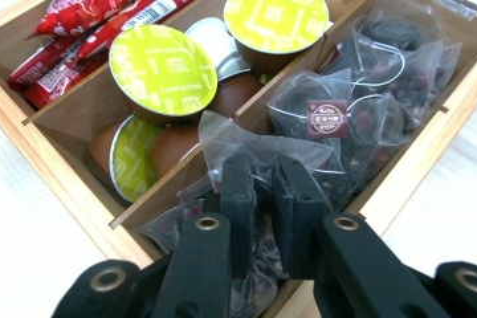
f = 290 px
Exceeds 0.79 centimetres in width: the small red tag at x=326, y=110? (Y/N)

Y

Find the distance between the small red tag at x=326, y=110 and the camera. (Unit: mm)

150 millimetres

